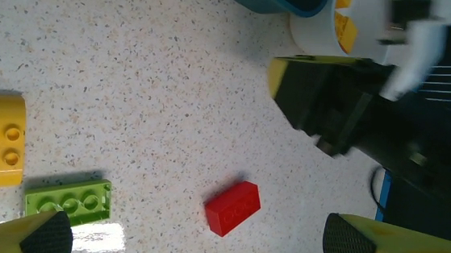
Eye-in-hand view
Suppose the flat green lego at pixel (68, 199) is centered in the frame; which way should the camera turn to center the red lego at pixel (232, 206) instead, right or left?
Right

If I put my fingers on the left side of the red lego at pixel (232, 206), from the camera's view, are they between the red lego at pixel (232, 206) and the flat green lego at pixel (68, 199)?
Yes

